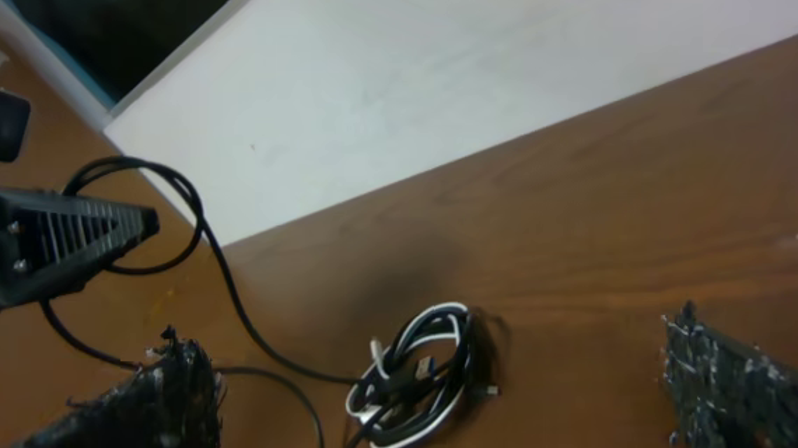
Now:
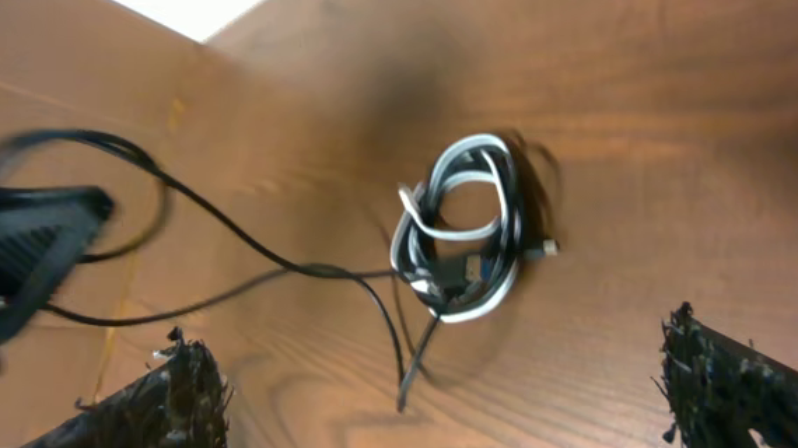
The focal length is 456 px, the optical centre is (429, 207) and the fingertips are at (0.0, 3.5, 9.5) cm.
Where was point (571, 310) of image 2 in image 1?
[507, 445]
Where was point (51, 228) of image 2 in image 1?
[108, 222]
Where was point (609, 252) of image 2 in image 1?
[544, 392]
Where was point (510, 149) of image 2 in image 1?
[471, 315]
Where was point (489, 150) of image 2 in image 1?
[454, 312]
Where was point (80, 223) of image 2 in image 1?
[131, 226]
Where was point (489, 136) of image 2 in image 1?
[456, 303]
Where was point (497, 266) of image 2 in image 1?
[443, 391]
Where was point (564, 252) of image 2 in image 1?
[505, 394]
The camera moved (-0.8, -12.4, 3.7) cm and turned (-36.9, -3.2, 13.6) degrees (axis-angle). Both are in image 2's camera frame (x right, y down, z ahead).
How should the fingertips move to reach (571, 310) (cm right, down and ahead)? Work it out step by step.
In image 1: (507, 445)
Lens distortion: small
Without the rotation = (507, 445) rotated by (36.9, 3.2, -13.6) degrees = (541, 110)
Shift in y = 110 - 310 = -200 px
Pixels from centre = 110 - 207 = -97 px
Depth = (focal length * move down - pixels from centre * move ahead) / shift = (456 * (-12.4) - (-97) * 3.7) / (-200) = (-5654.4 - (-358.9)) / (-200) = -5295.5 / (-200) = 26.5 cm
Right of the camera = (x - centre x) * depth / focal length = (571 - 429) * 26.5 / 456 = 8.3 cm
Down from the camera = (y - centre y) * depth / focal length = (310 - 207) * 26.5 / 456 = 6.0 cm
From the fingertips = (right, down, depth) - fingertips = (8.3, 6.0, 26.5) - (0.0, 3.5, 9.5) = (8.3, 2.5, 17.0) cm
Is that point where the fingertips would close? no
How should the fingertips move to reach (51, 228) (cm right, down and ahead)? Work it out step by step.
In image 1: (108, 222)
Lens distortion: small
Without the rotation = (108, 222) rotated by (36.9, 3.2, -13.6) degrees = (78, -11)
Shift in y = -11 - 228 = -239 px
Pixels from centre = -11 - 207 = -218 px
Depth = (focal length * move down - pixels from centre * move ahead) / shift = (456 * (-12.4) - (-218) * 3.7) / (-239) = (-5654.4 - (-806.6)) / (-239) = -4847.8 / (-239) = 20.3 cm
Right of the camera ≈ -17.1 cm
Down from the camera ≈ 1.0 cm
From the fingertips = (right, down, depth) - fingertips = (-17.1, 1.0, 20.3) - (0.0, 3.5, 9.5) = (-17.1, -2.5, 10.8) cm
Is that point where the fingertips would close? no
